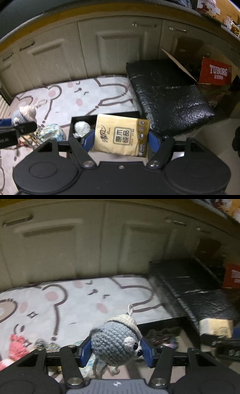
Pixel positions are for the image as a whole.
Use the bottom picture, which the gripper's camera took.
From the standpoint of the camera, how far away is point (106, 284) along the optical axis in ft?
1.687

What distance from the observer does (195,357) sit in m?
0.078

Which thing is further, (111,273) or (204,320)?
(111,273)

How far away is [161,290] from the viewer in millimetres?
490

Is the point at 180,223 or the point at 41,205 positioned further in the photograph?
the point at 180,223

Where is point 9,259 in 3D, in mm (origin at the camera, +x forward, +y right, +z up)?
(369, -378, 136)

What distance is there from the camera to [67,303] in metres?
0.426

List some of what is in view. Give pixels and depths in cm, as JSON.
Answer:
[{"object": "cartoon-bear mat", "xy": [71, 305], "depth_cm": 42.3}, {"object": "grey crocheted toy", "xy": [115, 346], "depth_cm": 12.2}, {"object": "pink crocheted toy", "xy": [17, 345], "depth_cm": 25.0}]

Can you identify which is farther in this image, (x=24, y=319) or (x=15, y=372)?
(x=24, y=319)

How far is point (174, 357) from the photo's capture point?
0.089m

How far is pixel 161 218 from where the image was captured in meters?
0.440

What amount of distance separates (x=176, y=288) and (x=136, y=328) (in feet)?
1.151

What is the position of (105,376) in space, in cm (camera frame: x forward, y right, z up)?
(27.9, -3.1, -17.6)

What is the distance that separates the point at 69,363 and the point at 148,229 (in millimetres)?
499

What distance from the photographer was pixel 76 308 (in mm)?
414

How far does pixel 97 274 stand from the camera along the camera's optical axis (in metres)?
0.543

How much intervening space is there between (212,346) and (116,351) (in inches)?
5.17

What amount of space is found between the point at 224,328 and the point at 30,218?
1.763ft
